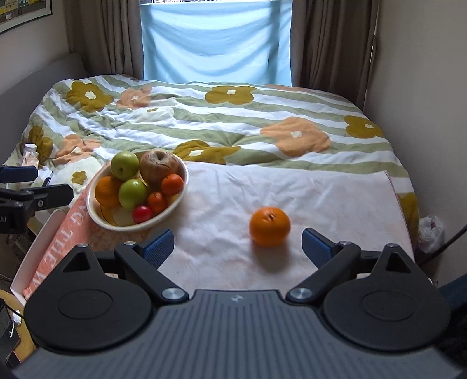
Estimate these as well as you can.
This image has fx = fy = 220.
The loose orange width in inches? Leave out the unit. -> 2.3
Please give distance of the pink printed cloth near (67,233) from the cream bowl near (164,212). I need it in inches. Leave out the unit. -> 8.1
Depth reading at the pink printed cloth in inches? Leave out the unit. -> 11.8
